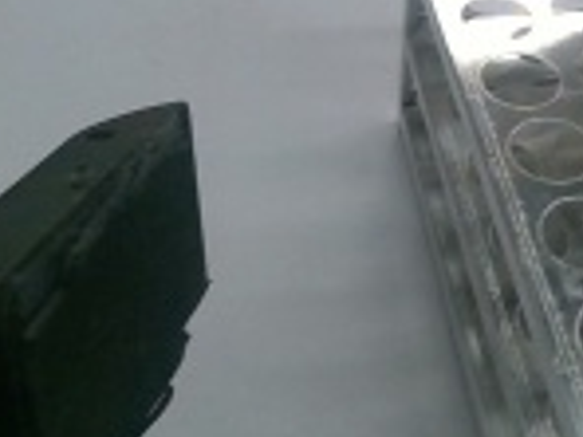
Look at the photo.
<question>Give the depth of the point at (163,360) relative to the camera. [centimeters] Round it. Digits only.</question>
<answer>9</answer>
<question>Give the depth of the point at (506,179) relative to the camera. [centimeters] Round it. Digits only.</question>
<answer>17</answer>
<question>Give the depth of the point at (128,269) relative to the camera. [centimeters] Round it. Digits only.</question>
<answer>8</answer>
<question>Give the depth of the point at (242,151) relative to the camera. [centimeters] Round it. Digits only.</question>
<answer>28</answer>
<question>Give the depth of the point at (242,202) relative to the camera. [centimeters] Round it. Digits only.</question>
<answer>27</answer>
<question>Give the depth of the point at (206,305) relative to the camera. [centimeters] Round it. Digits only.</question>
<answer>25</answer>
